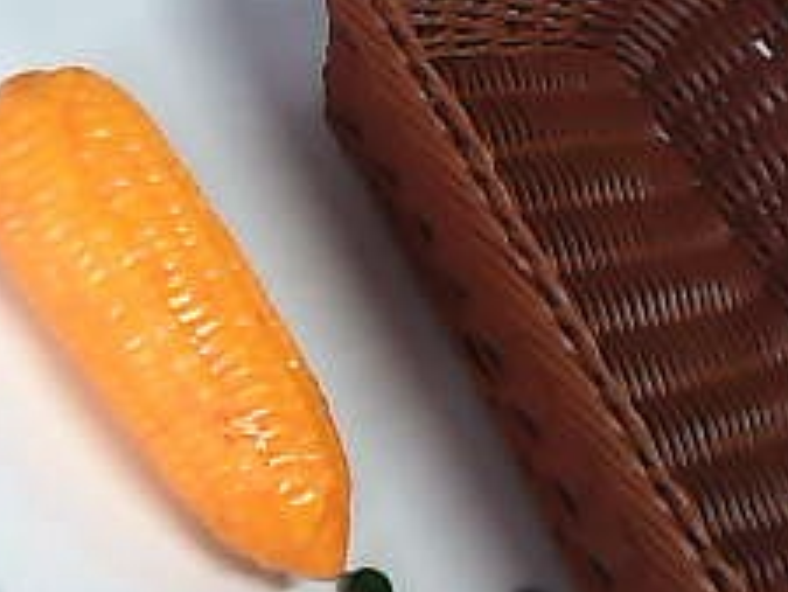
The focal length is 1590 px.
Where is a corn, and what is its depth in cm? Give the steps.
Pixel: (110, 239)
Edges: (3, 83), (336, 572)
Apparent span = √((336 - 3)² + (572 - 83)²) = 592 px
True span ≈ 13.6 cm
Distance from the camera = focal length · true span / apparent span = 1590 · 13.6 / 592 = 36.5 cm
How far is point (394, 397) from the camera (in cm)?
42.3
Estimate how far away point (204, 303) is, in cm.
35.2
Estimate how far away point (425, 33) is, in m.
0.483
